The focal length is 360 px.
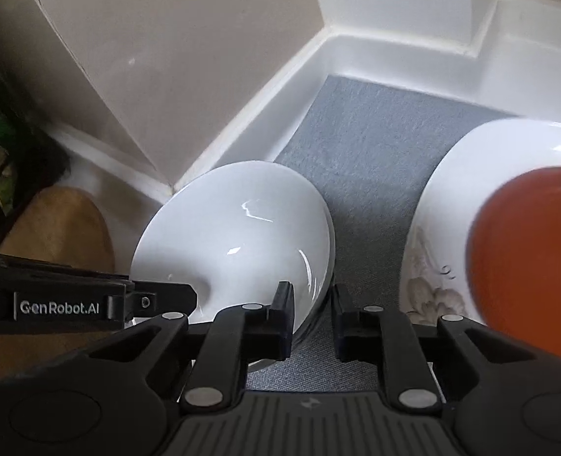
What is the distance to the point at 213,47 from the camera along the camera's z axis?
0.757ft

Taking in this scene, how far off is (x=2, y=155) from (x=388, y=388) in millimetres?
483

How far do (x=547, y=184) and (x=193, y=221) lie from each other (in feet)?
0.728

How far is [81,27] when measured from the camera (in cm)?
15.5

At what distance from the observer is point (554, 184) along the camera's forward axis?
0.619 feet

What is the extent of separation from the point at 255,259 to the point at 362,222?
0.302 feet

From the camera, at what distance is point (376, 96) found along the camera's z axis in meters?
0.294

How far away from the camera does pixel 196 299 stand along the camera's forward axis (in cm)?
18.4

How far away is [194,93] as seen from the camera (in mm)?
237

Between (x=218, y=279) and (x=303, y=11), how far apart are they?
0.242 metres

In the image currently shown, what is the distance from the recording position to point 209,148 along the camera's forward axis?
26.7cm

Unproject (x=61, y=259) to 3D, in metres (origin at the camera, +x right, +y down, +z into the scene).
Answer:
(-0.219, 0.034, 0.315)

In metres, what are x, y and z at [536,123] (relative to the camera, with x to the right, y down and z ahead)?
(0.176, -0.071, 0.199)

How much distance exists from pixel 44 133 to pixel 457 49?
0.489m

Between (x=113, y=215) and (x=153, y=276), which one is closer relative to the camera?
(x=153, y=276)

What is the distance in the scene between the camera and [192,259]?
0.637 ft

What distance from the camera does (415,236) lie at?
7.67 inches

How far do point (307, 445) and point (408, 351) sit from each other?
0.036 m

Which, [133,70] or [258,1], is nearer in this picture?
[133,70]

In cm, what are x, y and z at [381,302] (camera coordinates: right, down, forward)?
(6.1, 4.6, 21.2)

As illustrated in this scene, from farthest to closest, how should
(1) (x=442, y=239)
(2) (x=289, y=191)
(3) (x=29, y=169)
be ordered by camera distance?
1. (3) (x=29, y=169)
2. (1) (x=442, y=239)
3. (2) (x=289, y=191)

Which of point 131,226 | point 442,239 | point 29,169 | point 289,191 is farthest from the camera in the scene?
point 29,169

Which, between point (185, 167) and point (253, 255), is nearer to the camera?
point (253, 255)
